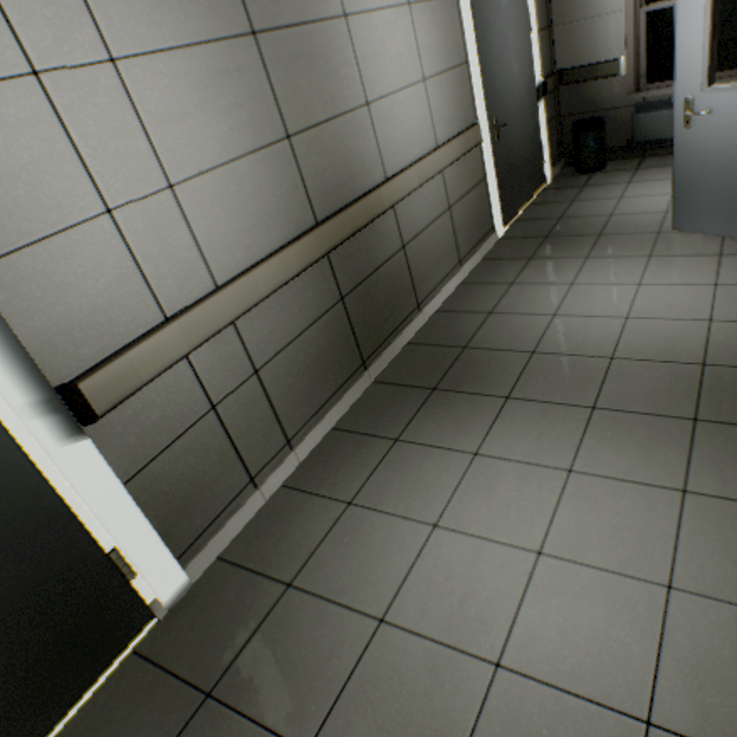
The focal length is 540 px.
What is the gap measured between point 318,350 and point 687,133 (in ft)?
10.8

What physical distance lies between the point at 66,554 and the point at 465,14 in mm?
4669

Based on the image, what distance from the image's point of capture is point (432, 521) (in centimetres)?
253

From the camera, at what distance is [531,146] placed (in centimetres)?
587

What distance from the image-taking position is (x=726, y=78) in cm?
555

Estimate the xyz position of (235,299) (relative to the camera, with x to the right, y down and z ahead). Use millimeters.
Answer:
(-625, -335, 2667)

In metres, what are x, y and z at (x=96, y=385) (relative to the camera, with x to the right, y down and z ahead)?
(-1.03, 0.06, 2.17)

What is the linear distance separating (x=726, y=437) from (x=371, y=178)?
8.43 ft

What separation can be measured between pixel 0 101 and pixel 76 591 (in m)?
1.78

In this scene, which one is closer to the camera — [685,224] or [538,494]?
[538,494]

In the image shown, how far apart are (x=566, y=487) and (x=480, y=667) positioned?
919 millimetres

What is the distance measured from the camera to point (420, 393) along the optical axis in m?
3.44

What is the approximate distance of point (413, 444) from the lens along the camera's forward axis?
3042mm

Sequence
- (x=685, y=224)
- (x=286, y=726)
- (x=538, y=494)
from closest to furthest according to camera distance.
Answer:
(x=286, y=726) < (x=538, y=494) < (x=685, y=224)

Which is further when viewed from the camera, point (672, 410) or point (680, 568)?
point (672, 410)

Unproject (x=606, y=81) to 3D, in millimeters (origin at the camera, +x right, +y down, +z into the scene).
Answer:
(2870, -3437, 6136)

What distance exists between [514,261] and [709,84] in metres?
1.92

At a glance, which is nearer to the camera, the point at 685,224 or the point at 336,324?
the point at 336,324

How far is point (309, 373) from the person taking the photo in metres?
3.22

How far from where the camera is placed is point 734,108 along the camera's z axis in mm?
3528

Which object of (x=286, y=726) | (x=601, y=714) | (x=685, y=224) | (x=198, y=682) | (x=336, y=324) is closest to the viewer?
(x=601, y=714)

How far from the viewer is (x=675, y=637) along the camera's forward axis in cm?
178

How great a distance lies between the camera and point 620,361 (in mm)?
3127
